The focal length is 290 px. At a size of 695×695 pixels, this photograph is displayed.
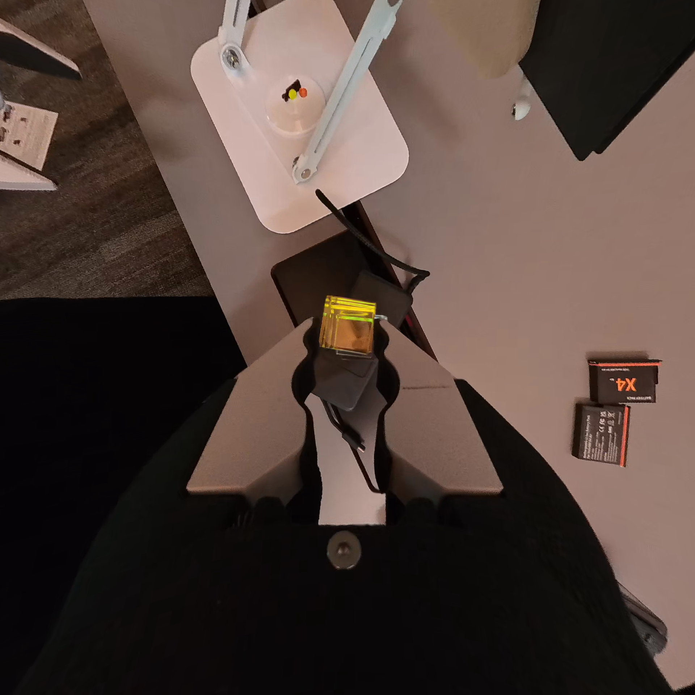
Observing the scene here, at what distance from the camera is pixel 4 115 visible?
1.079 meters

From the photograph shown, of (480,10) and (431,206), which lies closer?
(480,10)

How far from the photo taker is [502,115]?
294 millimetres

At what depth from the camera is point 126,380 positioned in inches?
10.20

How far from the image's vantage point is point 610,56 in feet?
0.329

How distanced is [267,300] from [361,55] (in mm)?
207

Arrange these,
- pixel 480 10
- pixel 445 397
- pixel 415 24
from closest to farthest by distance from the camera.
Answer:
1. pixel 445 397
2. pixel 480 10
3. pixel 415 24

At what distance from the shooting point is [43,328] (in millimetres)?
238

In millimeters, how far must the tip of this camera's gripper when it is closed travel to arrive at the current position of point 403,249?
178

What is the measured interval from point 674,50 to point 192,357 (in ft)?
1.226

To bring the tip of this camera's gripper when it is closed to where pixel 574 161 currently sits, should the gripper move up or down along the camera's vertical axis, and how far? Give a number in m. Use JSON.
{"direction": "up", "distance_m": 0.170}

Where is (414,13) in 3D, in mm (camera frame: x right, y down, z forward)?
(69, -345, 301)

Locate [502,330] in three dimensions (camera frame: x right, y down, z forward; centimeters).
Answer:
(15.4, -1.7, 29.0)

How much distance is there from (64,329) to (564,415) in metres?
0.463

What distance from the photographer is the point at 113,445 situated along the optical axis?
8.84 inches

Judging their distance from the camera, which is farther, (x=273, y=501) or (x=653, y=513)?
(x=653, y=513)

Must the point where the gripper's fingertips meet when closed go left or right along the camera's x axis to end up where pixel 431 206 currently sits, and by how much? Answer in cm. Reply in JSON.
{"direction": "right", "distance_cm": 8.6}

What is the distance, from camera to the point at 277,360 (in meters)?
0.104

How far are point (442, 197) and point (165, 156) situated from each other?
0.297 m

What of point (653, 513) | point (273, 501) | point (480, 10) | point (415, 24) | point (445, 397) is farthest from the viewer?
point (415, 24)

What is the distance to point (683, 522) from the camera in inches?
10.83

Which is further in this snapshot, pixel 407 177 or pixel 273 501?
pixel 407 177

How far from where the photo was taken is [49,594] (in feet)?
0.555

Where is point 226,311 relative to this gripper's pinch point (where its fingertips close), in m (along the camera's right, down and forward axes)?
(-0.126, -0.024, 0.152)

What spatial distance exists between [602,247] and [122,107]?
1.530 meters

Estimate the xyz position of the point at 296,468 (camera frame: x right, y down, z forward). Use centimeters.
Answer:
(-1.2, 2.9, 7.0)

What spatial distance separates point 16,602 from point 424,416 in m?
0.249
